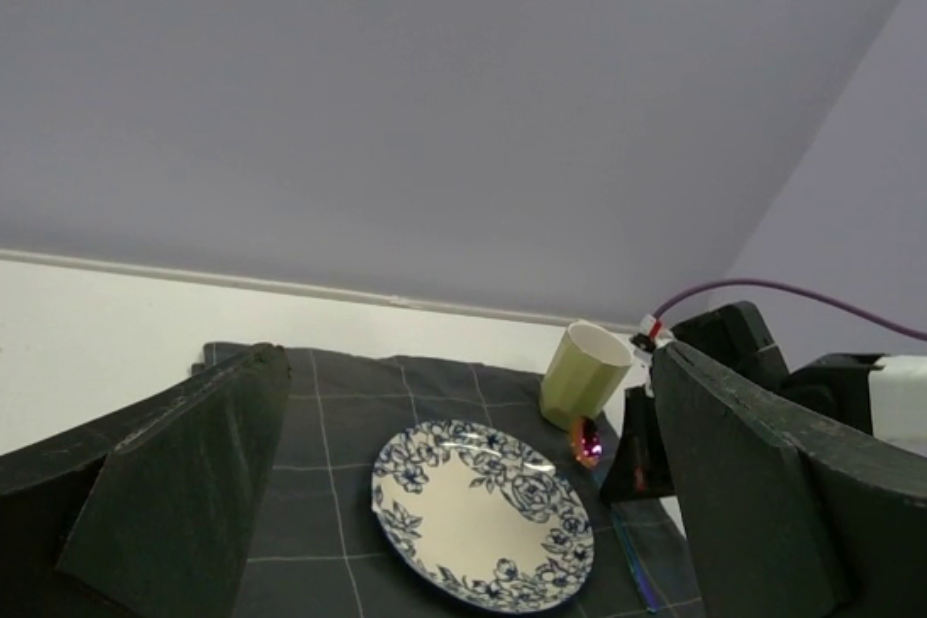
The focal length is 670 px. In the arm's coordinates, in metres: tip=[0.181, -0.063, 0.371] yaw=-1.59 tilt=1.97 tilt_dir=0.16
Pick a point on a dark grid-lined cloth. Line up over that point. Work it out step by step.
Dark grid-lined cloth: at (331, 603)
Spot straight below the gripper: below the picture
Error right in the picture ≈ 0.021 m
Error up in the picture ≈ 0.196 m
Picture right, in the arm's axes = (cos(yaw), sin(yaw)) = (cos(-1.59), sin(-1.59)) = (-0.019, -1.000)
Picture up, in the arm's axes = (-sin(yaw), cos(yaw)) = (1.000, -0.019)
Move = error right · picture right + error up · picture up = 0.021 · (-0.019, -1.000) + 0.196 · (1.000, -0.019) = (0.196, -0.025) m
Target = tip + move = (0.181, -0.063) + (0.196, -0.025) = (0.377, -0.088) m
Distance to move = √(0.196² + (-0.025)²) = 0.198 m
Lined up to begin with (within 0.02 m)? 0.198 ≥ 0.02, so no
